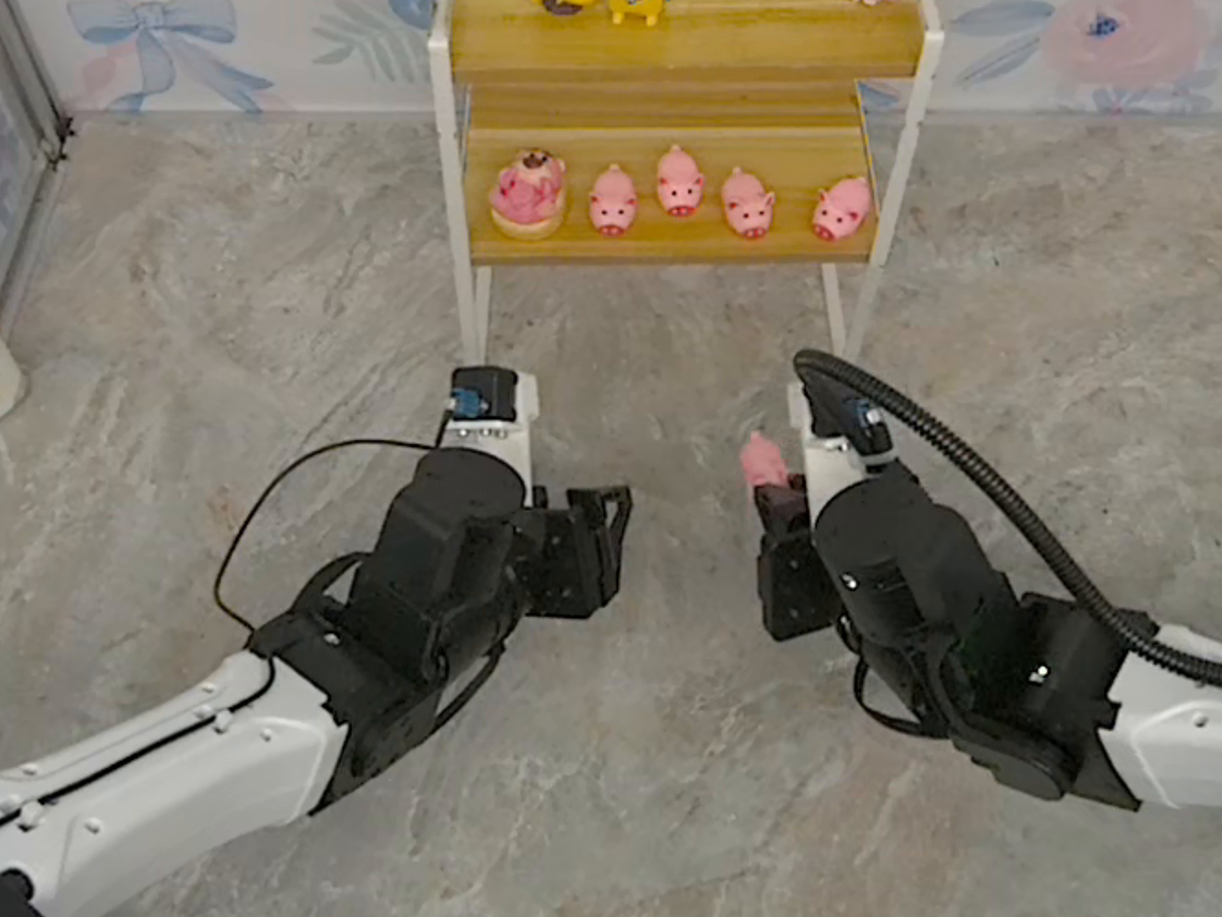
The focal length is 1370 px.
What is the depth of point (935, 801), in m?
0.864
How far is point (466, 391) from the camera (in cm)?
76.8
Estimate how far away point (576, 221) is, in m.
0.946
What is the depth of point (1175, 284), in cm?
112.8
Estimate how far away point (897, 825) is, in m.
0.856
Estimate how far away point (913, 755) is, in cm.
88.3
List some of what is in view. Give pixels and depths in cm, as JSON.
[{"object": "pink pig toy lying", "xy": [748, 208], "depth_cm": 93.0}, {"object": "pink bear toy on cookie", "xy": [529, 194], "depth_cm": 92.7}, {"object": "wooden two-tier shelf", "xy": [707, 63], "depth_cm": 80.3}]
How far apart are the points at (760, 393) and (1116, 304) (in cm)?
30.8
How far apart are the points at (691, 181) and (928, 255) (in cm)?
29.1
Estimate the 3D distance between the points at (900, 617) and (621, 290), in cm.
51.8
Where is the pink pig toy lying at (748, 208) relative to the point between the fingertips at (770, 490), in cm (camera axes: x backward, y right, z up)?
-8.2, -0.6, 17.7
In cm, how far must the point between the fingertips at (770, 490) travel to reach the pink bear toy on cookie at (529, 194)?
25.5
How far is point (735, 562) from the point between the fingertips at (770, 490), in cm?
14.2
